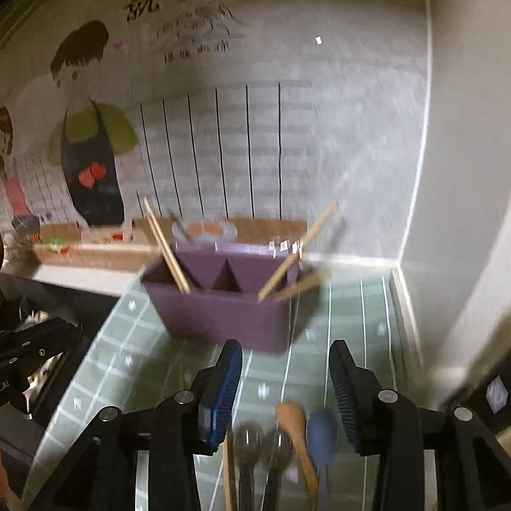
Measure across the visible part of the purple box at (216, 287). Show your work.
Real span ≈ 13.0 cm
Edges: (212, 342), (221, 244)
Apparent span = √((221 − 212)² + (342 − 244)²) = 98 px
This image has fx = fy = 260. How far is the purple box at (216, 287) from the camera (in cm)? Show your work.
Depth = focal length × real span / apparent span = 260 × 13.0 / 98 = 34.5 cm
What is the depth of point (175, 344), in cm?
34.4
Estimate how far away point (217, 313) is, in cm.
29.2
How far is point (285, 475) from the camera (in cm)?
21.3
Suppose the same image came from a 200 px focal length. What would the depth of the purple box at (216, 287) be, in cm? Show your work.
Depth = focal length × real span / apparent span = 200 × 13.0 / 98 = 26.5 cm
